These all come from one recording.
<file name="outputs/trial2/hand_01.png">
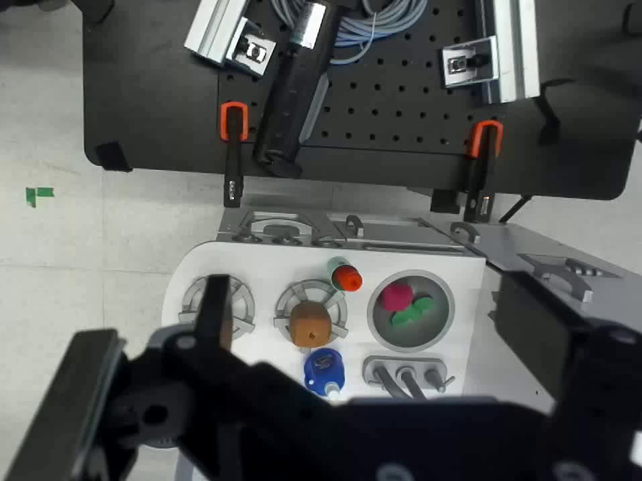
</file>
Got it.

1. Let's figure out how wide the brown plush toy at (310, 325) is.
75 mm
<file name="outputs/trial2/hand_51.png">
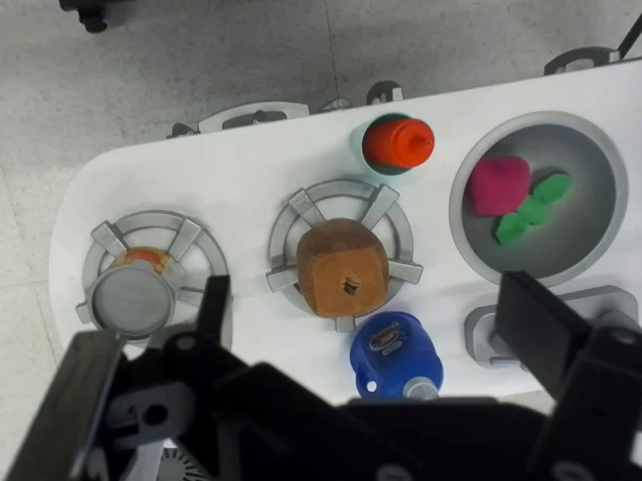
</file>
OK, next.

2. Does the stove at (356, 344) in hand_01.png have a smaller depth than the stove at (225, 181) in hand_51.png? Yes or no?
no
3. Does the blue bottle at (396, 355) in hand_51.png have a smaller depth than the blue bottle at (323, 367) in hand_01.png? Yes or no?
yes
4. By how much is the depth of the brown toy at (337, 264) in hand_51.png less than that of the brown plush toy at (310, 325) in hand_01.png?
458 mm
